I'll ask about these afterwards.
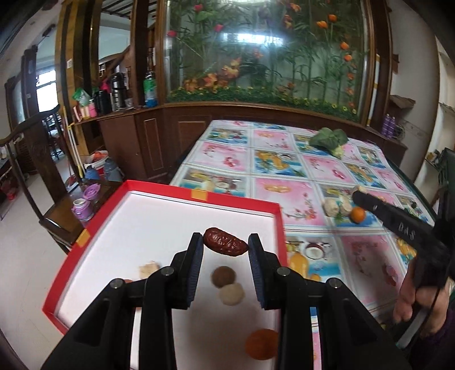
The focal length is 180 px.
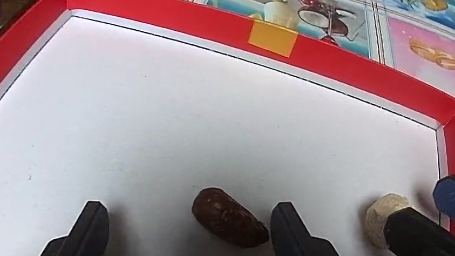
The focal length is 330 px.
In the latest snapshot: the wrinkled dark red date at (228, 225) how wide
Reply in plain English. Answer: Around 1.5 centimeters, I'd say.
